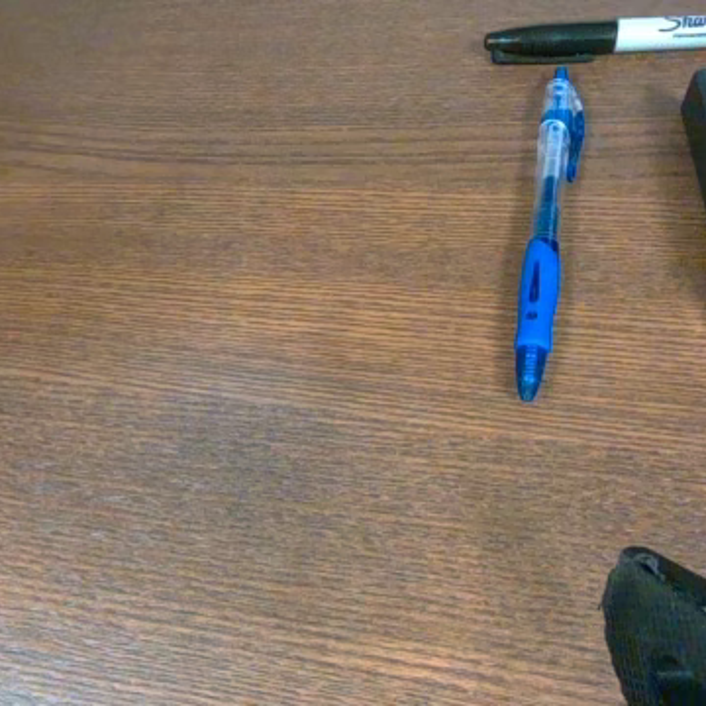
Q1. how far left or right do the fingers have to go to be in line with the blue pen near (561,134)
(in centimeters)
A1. 9.5 to the right

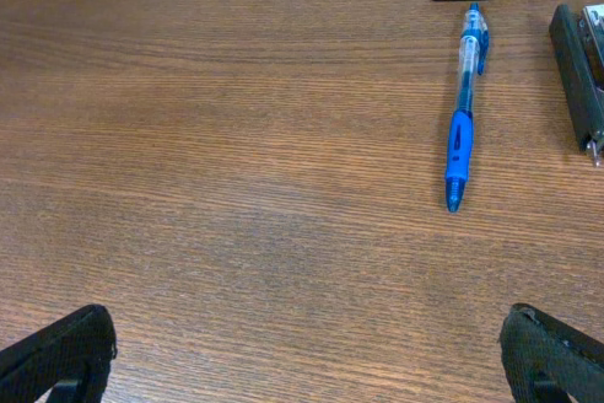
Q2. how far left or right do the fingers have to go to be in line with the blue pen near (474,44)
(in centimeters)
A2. 9.5 to the right

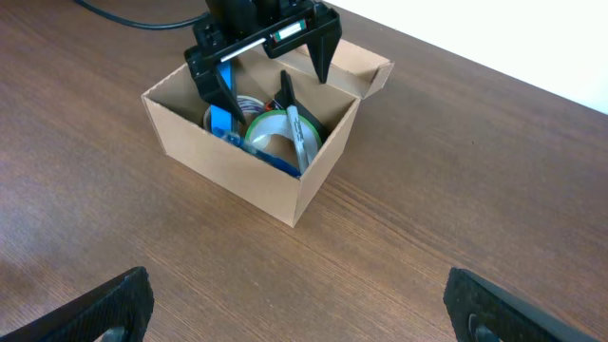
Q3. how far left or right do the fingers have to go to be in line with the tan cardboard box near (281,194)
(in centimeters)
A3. 2.1 to the left

